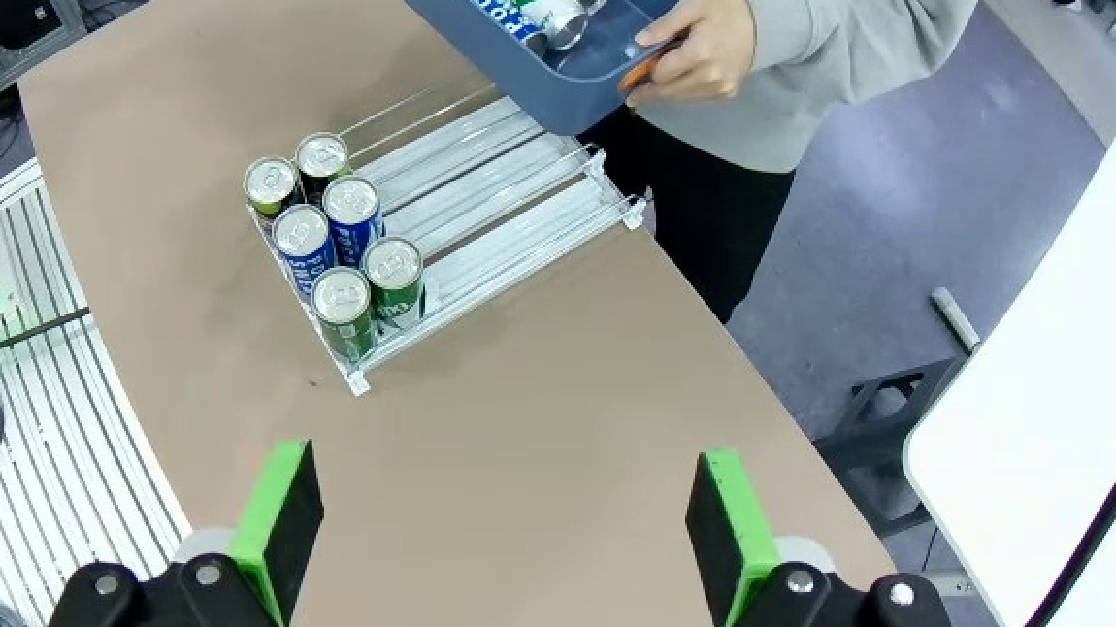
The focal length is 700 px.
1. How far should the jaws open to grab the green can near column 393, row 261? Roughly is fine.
4 cm
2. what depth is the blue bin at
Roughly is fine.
56 cm
